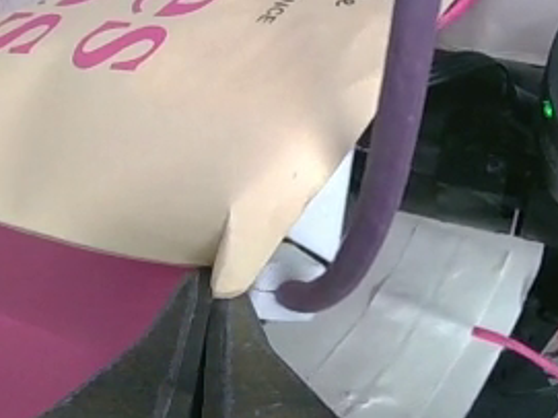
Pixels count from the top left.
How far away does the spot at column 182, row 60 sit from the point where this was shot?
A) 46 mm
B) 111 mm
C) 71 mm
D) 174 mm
D)
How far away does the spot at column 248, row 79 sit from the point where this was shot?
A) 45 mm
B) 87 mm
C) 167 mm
C)
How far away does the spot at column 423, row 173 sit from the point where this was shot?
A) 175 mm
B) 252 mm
B)
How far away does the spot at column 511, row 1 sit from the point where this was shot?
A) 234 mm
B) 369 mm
A)
